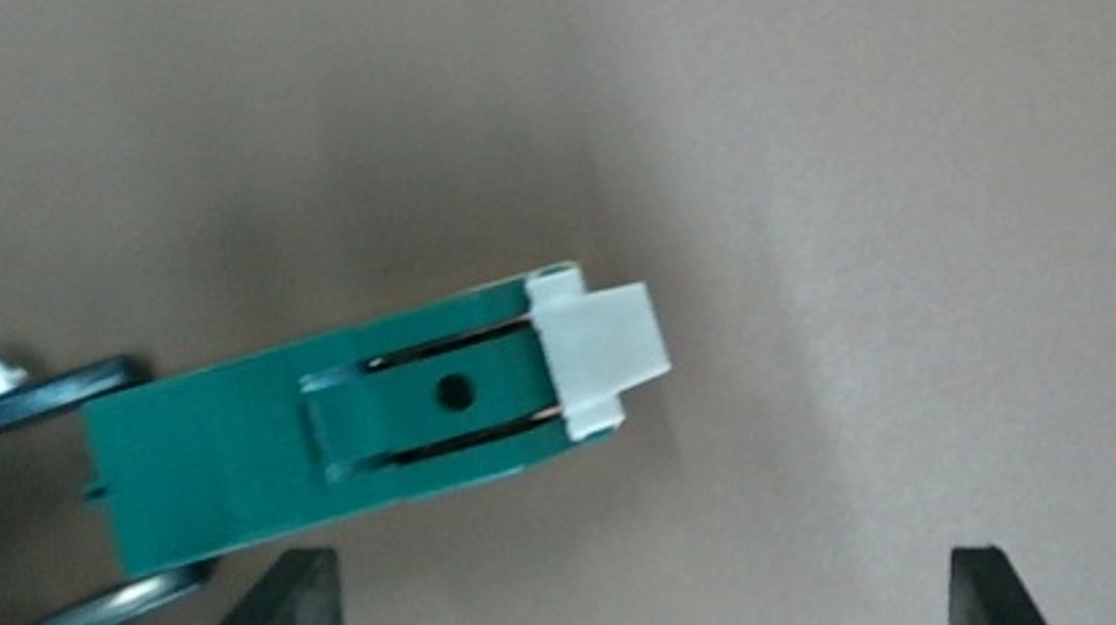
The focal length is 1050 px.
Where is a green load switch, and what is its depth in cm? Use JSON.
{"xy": [465, 391], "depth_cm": 23.8}
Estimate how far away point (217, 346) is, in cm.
27.4
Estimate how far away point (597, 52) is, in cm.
28.3
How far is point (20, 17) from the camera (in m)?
0.28
